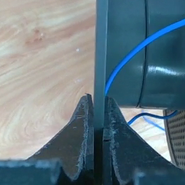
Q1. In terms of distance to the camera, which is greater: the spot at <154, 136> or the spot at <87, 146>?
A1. spot at <154, 136>

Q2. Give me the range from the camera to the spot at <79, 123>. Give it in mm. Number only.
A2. 109

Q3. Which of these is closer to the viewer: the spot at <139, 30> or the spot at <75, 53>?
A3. spot at <139, 30>

